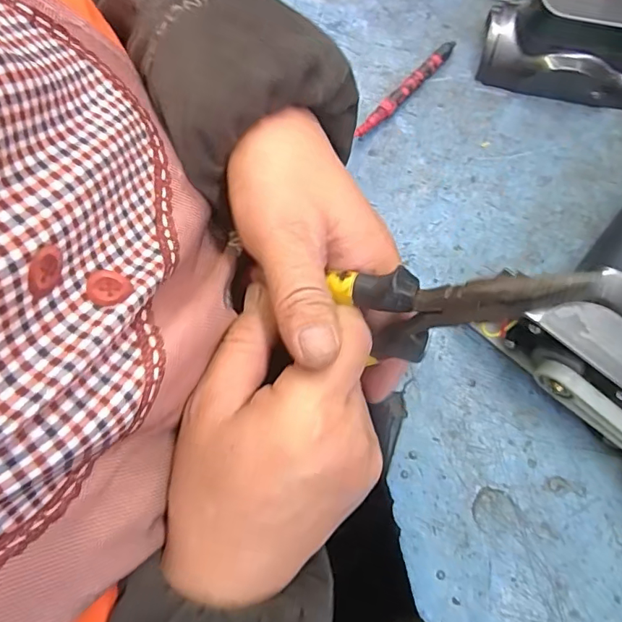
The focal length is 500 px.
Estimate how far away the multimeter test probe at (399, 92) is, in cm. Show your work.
Opposite edges: (356, 137), (453, 41)
Actual span ≈ 9.6 cm
Span in pixels = sqrt((453 - 356)^2 + (137 - 41)^2) = 136 px
Distance from the camera = focal length * actual span / span in pixels = 500 * 9.6 / 136 = 35.3 cm
